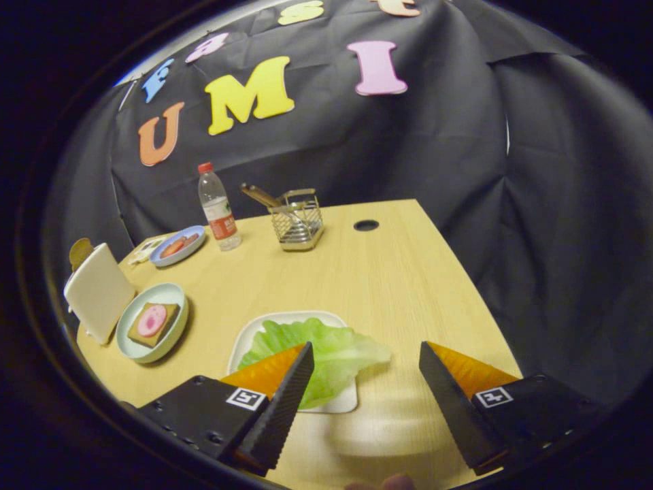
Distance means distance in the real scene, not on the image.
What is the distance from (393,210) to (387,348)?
1.424 feet

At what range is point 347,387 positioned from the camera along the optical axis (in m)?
0.161

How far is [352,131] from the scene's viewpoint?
616 millimetres

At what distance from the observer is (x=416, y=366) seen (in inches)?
6.74

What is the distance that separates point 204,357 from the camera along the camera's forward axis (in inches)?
8.60

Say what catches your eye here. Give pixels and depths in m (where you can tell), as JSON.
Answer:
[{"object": "white tray", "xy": [246, 344]}, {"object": "toaster", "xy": [97, 293]}, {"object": "bread", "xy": [154, 322]}, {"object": "green plate", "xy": [132, 347]}, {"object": "table", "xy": [369, 286], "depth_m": 0.301}]

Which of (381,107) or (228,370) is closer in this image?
(228,370)

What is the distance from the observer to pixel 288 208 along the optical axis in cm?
38.1

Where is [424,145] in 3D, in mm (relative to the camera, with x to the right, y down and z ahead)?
(304, -381, 601)

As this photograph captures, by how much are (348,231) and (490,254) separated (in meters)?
0.639

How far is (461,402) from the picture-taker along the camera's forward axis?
0.055 meters

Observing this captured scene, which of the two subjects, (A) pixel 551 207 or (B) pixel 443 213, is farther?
(B) pixel 443 213

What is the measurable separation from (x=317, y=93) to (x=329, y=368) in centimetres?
79.8

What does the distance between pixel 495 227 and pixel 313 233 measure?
0.674m

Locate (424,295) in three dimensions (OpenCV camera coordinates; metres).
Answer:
(0.127, 0.077, 0.262)

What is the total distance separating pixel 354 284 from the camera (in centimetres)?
31.3

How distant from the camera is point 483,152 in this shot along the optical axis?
52.5 centimetres

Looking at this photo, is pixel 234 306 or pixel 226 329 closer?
pixel 226 329
